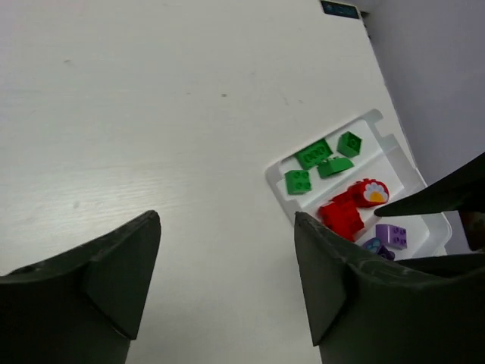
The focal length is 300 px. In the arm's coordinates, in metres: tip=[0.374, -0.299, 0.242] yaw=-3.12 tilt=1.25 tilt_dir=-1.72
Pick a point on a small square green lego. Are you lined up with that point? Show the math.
Small square green lego: at (297, 180)
Going straight down, the gripper lands at: (145, 255)
Gap right in the picture ~ 0.201 m
Gap up in the picture ~ 0.113 m
Picture right, in the arm's axes = (cos(yaw), sin(yaw)) = (cos(-3.12), sin(-3.12)) = (-1.000, -0.022)
Picture up, in the arm's axes = (-sin(yaw), cos(yaw)) = (0.022, -1.000)
Move = gap right * picture right + gap up * picture up = 0.201 * (-1.000, -0.022) + 0.113 * (0.022, -1.000) = (-0.199, -0.117) m
Target = tip + move = (0.374, -0.299) + (-0.199, -0.117) = (0.175, -0.416) m
Distance to move = sqrt((-0.199)**2 + (-0.117)**2) = 0.231 m
Lined up (within 0.02 m)? 0.231 >= 0.02, so no
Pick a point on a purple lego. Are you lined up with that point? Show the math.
Purple lego: at (391, 235)
Going straight down, the gripper lands at: (145, 255)
Gap right in the picture ~ 0.381 m
Gap up in the picture ~ 0.043 m
Picture right, in the arm's axes = (cos(yaw), sin(yaw)) = (cos(-3.12), sin(-3.12)) = (-1.000, -0.022)
Picture up, in the arm's axes = (-sin(yaw), cos(yaw)) = (0.022, -1.000)
Move = gap right * picture right + gap up * picture up = 0.381 * (-1.000, -0.022) + 0.043 * (0.022, -1.000) = (-0.380, -0.051) m
Target = tip + move = (0.374, -0.299) + (-0.380, -0.051) = (-0.006, -0.350) m
Distance to move = sqrt((-0.380)**2 + (-0.051)**2) = 0.383 m
Lined up (within 0.02 m)? 0.383 >= 0.02, so no
